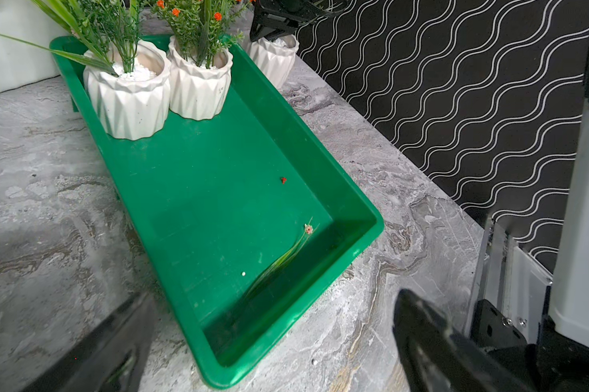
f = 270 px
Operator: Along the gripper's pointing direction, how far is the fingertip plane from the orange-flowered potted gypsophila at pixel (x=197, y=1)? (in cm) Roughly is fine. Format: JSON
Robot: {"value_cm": 27}
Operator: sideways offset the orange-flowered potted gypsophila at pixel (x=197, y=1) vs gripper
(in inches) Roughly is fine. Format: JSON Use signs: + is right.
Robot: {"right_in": -3}
